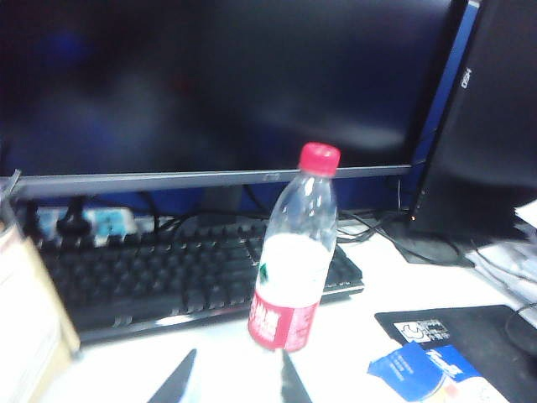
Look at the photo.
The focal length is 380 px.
the keyboard at 159,269 offset from gripper (L/R) = 12 cm to the left.
end effector to the keyboard at 159,269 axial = 27 cm.
